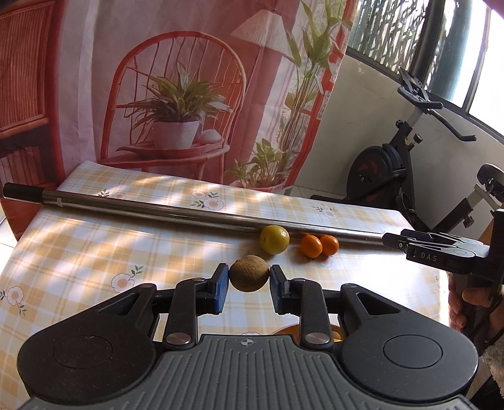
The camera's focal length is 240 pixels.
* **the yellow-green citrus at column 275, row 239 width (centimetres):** 4.8
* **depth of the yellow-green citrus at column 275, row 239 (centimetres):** 35.8
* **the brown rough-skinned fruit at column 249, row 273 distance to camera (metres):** 0.140
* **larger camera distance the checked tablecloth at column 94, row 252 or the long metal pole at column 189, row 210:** long metal pole
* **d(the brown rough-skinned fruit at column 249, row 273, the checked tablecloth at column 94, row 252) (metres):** 0.263
